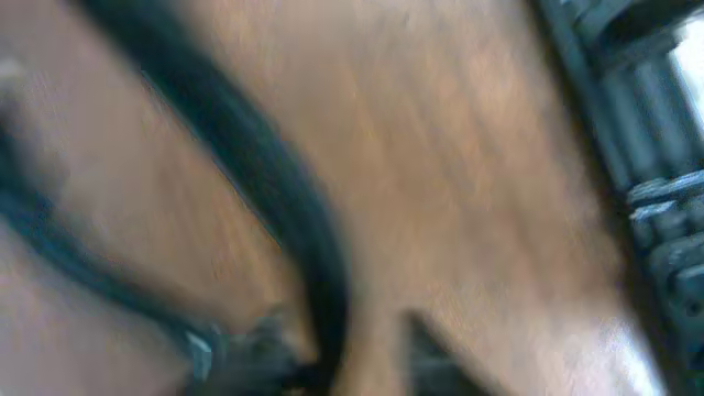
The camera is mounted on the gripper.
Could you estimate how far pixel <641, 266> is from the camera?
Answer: About 25.7 centimetres
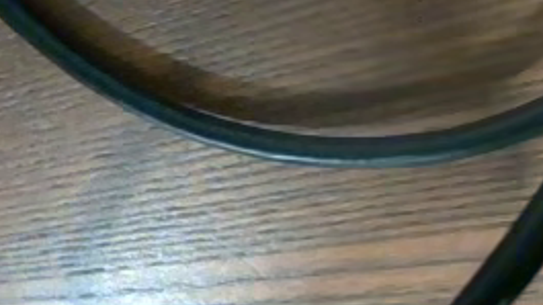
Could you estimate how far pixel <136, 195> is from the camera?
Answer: About 15.3 centimetres
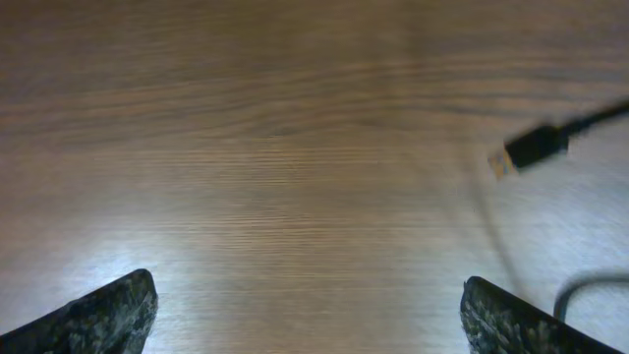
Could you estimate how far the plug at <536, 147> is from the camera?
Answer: About 19.3 centimetres
